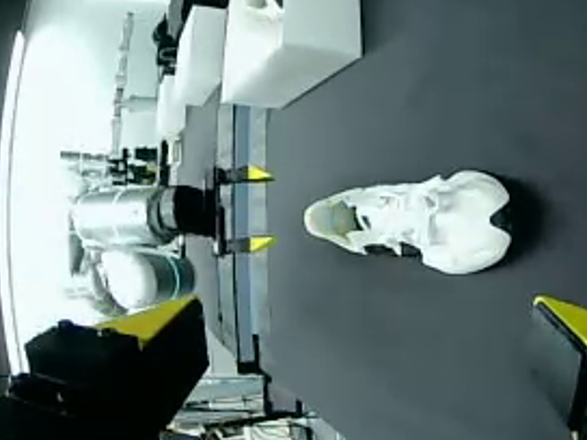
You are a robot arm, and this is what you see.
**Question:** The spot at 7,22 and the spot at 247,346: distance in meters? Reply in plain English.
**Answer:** In the real scene, the spot at 7,22 and the spot at 247,346 are separated by 4.70 metres, point to point.

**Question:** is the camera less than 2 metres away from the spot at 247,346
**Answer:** Yes

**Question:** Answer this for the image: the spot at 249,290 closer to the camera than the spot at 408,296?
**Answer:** No

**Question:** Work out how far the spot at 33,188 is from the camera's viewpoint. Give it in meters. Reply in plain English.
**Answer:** The range from the camera to the spot at 33,188 is 4.28 metres.

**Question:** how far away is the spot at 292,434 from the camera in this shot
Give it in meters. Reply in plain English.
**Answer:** The spot at 292,434 appears at a camera distance of 2.19 metres.

